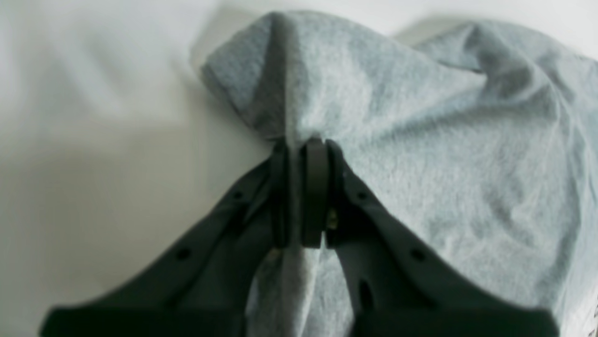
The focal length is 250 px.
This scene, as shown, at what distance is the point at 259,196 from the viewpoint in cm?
8.9

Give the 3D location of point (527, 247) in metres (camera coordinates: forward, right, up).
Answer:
(0.194, 0.173, -0.059)

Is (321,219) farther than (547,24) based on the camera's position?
No

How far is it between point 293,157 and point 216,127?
44mm

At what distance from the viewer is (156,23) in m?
0.115

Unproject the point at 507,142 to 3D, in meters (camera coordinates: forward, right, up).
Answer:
(0.184, 0.149, 0.021)

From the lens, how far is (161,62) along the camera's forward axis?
0.116 m

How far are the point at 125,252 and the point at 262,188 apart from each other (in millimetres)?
69

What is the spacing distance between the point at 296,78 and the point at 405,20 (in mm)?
108

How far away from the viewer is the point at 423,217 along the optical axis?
0.531 feet

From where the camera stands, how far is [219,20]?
12.5 centimetres

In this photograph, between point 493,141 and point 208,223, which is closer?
point 208,223

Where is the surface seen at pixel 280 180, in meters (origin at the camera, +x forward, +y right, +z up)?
(0.095, -0.009, -0.003)

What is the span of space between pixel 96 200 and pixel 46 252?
26 mm

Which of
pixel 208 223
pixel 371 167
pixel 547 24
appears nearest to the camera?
pixel 208 223

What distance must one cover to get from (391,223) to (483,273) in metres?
0.154

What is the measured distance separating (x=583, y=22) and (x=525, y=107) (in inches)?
6.62

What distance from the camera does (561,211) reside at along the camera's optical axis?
0.210m

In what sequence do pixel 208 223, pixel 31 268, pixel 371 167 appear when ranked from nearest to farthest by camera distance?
1. pixel 208 223
2. pixel 31 268
3. pixel 371 167

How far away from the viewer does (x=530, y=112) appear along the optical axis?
0.190 metres

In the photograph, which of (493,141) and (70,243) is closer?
(70,243)

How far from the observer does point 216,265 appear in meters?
0.064

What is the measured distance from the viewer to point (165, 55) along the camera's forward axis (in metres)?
0.116
